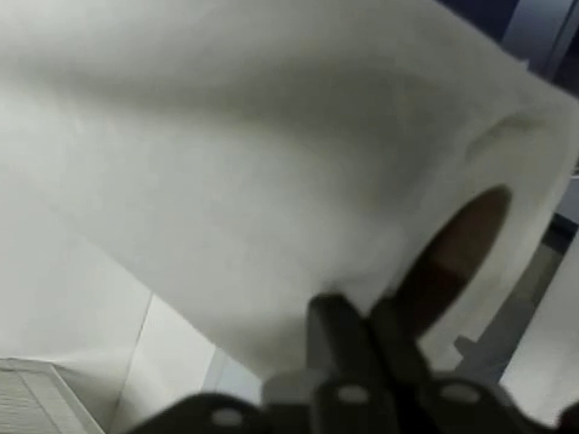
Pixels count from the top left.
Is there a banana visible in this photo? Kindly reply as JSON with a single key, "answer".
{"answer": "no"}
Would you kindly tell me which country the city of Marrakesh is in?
Marrakesh is in Morocco.
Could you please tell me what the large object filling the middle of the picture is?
It is a white paper roll with a hollow brown core.
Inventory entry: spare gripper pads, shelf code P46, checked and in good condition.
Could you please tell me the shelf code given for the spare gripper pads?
The shelf code for the spare gripper pads is P46.
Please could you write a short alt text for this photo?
Close-up of a paper roll near black gripper fingers
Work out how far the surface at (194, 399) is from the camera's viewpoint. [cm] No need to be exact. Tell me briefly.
Approximately 12 centimetres.
